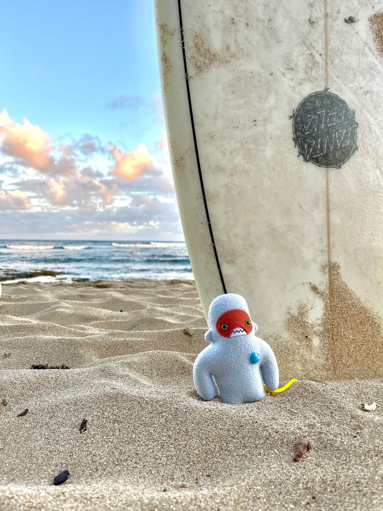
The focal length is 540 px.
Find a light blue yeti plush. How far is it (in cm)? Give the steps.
Location: (233, 355)
Opposite edges: (226, 294), (240, 401)
Size in pixels = √((240 − 226)² + (401 − 294)²) = 108 px
True size ≈ 13.5 cm
Depth = focal length × true size / size in pixels = 540 × 13.5 / 108 = 67.5 cm
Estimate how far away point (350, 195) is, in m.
0.767
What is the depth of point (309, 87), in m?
0.765
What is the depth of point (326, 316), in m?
0.766
